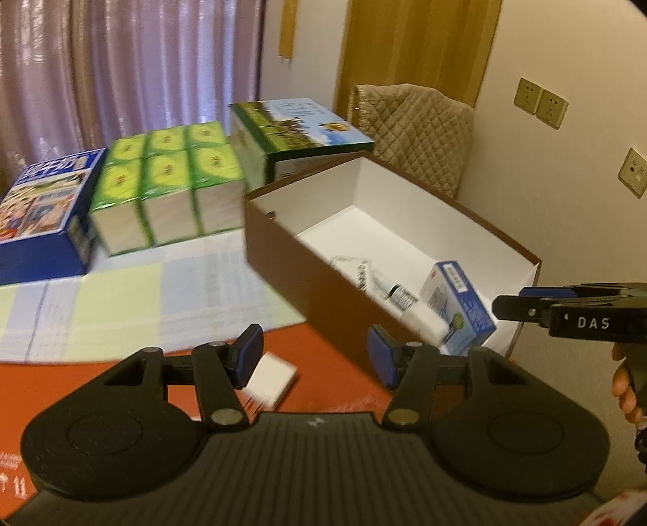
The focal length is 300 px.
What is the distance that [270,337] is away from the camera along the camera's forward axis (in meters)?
0.355

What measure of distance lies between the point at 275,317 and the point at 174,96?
1251 mm

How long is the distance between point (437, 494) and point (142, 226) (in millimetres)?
463

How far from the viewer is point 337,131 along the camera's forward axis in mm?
510

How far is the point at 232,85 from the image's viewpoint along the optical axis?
1237mm

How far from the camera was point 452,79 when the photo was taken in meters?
0.697

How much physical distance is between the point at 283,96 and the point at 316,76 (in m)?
0.309

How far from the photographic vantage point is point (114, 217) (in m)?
0.360

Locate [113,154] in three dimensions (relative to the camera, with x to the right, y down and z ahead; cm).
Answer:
(-38.0, -19.3, 44.7)

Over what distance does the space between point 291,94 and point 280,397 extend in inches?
35.69

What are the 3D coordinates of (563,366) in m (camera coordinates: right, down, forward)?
(0.753, 0.329, 0.647)

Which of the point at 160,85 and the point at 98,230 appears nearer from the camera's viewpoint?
the point at 98,230

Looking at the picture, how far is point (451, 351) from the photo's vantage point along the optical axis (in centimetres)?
34.0

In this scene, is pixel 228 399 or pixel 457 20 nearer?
pixel 228 399

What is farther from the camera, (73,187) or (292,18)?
(292,18)

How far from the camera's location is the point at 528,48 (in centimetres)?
53.3

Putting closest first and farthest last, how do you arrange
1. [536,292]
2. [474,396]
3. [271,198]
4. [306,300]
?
[474,396], [536,292], [306,300], [271,198]

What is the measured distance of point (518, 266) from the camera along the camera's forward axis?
0.362 m

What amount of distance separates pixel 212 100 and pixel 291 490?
1.468 metres

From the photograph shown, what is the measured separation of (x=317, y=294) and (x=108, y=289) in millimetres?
302

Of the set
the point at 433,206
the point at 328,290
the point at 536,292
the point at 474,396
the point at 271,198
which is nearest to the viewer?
the point at 474,396

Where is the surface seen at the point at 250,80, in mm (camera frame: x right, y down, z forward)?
(-308, -829, 1212)

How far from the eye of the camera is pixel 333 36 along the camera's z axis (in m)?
0.578
